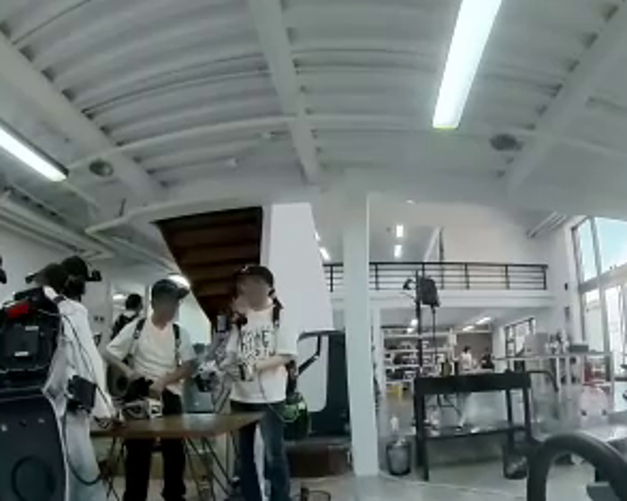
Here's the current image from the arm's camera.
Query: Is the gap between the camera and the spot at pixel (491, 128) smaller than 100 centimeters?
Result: no
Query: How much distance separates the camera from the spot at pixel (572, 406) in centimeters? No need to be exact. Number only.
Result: 199
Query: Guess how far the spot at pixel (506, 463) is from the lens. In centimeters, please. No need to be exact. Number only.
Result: 178
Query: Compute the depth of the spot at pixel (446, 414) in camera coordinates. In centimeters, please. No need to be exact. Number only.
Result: 241
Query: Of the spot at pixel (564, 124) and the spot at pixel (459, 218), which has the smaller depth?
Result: spot at pixel (564, 124)
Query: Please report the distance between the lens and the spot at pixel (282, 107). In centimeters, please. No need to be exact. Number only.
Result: 246
